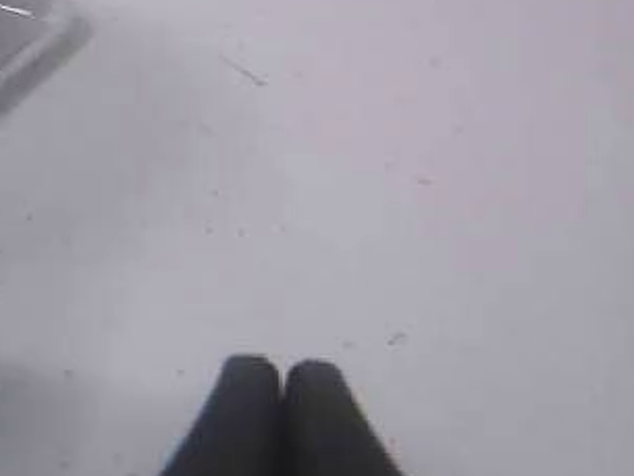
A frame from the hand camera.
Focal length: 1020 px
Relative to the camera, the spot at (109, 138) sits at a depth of 18.8 inches.
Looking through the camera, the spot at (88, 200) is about 17.3 inches away.
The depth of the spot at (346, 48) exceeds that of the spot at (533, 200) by 3.9 inches.
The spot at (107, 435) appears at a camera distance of 13.5 inches.
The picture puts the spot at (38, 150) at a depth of 18.4 inches.
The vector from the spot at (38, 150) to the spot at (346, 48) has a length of 7.3 inches.
